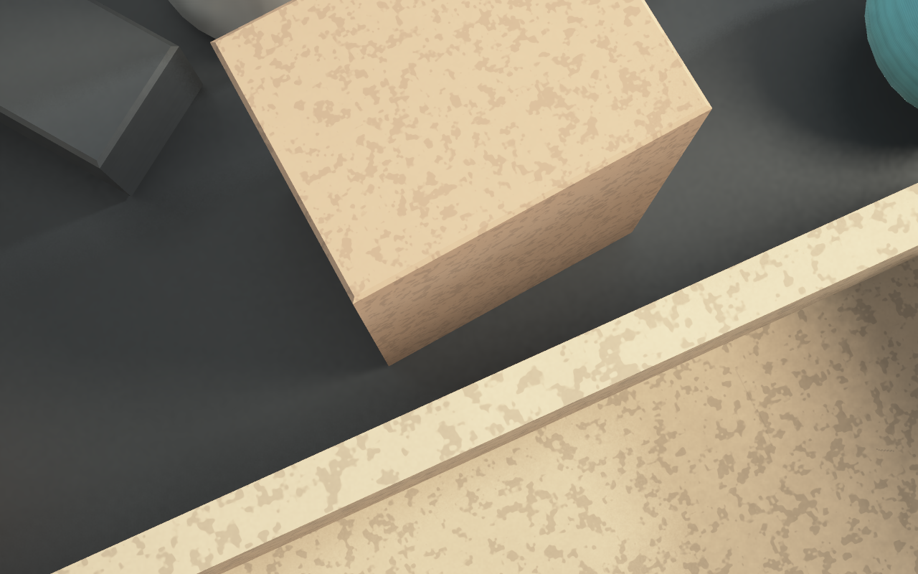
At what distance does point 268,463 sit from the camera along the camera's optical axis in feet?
0.87

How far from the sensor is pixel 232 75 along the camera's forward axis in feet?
0.61

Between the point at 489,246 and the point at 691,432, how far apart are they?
9.4 centimetres

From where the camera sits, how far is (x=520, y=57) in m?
0.19

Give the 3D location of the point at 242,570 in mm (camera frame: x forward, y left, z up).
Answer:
(258, 50, -66)

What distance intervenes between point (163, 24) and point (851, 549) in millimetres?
212

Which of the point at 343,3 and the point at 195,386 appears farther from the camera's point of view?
the point at 195,386

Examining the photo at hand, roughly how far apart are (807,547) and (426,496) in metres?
0.09

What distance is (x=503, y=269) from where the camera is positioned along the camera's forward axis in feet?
0.74

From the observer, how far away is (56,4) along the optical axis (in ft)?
0.85

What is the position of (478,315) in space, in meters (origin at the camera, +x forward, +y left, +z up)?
(0.269, -0.005, -0.007)

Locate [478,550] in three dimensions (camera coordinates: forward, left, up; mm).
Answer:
(259, -5, -61)

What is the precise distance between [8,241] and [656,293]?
160 millimetres

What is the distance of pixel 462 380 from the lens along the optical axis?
26.9cm

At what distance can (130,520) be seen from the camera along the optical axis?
264 millimetres

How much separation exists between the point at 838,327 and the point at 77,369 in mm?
184

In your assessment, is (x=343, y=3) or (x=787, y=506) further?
(x=787, y=506)

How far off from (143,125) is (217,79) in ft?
0.10

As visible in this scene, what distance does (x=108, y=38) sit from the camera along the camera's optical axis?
25.7 cm

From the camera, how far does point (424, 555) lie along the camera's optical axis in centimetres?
25.9
